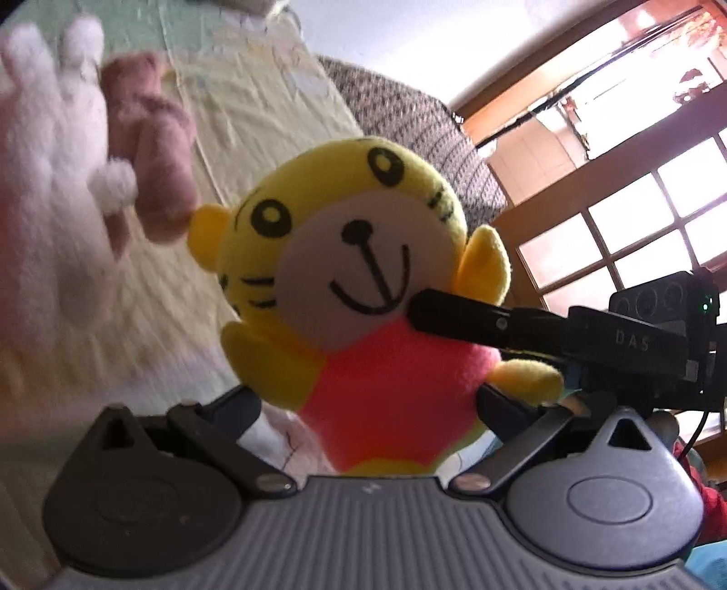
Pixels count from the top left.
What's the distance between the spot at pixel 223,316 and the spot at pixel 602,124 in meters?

2.356 meters

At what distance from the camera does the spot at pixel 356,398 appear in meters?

0.124 meters

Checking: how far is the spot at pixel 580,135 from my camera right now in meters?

1.625 meters

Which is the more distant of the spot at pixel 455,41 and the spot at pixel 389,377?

the spot at pixel 455,41

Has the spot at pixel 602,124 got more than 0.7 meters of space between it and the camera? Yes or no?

yes

